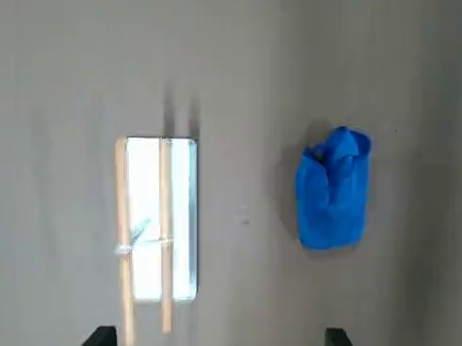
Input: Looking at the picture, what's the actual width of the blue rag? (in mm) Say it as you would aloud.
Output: ninety-eight millimetres
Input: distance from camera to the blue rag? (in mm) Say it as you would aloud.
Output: five hundred four millimetres
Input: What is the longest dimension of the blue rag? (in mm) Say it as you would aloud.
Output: one hundred seventy-one millimetres
